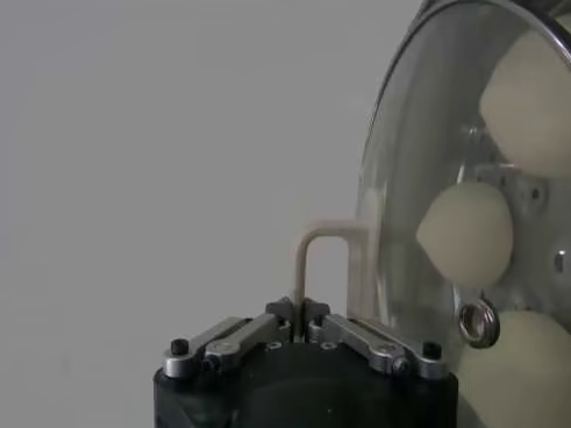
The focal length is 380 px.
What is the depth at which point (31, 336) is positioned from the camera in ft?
1.737

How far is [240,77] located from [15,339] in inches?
19.33

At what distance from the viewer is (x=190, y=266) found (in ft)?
1.797

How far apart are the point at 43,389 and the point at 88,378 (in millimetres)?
66

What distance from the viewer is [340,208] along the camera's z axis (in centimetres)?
56.3

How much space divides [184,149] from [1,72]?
0.270 metres

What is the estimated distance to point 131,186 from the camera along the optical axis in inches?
21.08

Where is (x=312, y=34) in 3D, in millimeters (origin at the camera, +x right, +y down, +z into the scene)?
(38, -256, 551)

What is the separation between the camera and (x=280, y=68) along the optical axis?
1.802ft

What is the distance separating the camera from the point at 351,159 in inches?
22.12

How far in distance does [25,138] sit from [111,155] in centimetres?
12.0

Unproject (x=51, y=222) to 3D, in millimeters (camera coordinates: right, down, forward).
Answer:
(-329, 12, 526)

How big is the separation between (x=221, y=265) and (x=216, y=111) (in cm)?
22.1

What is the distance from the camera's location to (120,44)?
1.732 feet

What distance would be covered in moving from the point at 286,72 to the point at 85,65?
281 mm

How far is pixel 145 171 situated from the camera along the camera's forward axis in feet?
1.761

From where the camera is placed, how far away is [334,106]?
1.827 feet

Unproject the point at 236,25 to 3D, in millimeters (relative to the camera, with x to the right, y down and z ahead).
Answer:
(-69, -266, 542)
